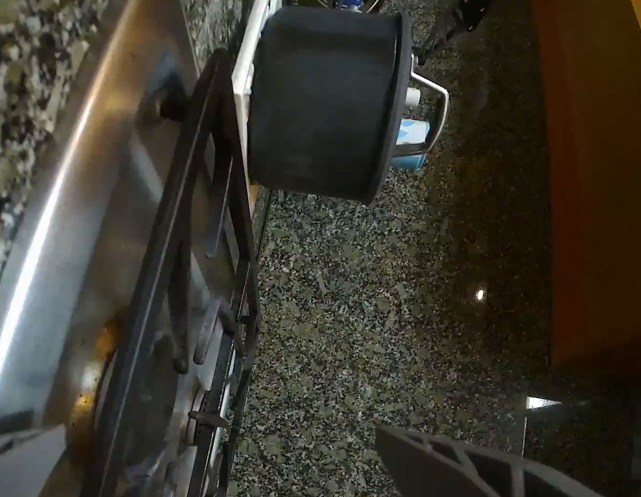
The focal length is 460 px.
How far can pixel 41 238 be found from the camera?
0.12m

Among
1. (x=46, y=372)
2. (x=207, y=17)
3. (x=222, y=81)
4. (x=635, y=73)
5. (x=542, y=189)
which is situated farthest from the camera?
(x=542, y=189)

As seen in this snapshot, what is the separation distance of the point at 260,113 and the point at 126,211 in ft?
0.65

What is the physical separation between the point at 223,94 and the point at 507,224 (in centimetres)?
67.0

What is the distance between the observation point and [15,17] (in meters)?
0.10

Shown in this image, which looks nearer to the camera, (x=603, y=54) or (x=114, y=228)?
(x=114, y=228)

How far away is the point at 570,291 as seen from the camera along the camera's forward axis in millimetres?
684

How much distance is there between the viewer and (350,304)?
70.4 cm

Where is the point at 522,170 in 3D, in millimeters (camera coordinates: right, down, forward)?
(339, -132, 820)

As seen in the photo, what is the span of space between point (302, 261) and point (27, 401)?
61.7cm

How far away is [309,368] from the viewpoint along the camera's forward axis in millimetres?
660

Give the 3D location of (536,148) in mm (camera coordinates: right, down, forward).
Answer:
(374, -174, 842)

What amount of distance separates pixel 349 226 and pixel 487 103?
1.162 ft

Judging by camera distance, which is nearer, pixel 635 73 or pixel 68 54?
pixel 68 54

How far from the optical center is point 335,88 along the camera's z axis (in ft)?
1.08

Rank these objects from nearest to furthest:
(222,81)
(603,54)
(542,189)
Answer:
(222,81) → (603,54) → (542,189)

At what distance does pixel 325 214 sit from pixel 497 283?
28.3cm

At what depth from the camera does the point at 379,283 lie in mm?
721

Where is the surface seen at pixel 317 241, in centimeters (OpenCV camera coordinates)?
(-0.1, -1.2, 74.0)

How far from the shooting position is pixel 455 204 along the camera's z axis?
0.79m

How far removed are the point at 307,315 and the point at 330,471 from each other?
22.4cm

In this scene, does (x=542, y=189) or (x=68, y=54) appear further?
(x=542, y=189)

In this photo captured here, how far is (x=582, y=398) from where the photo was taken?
675mm
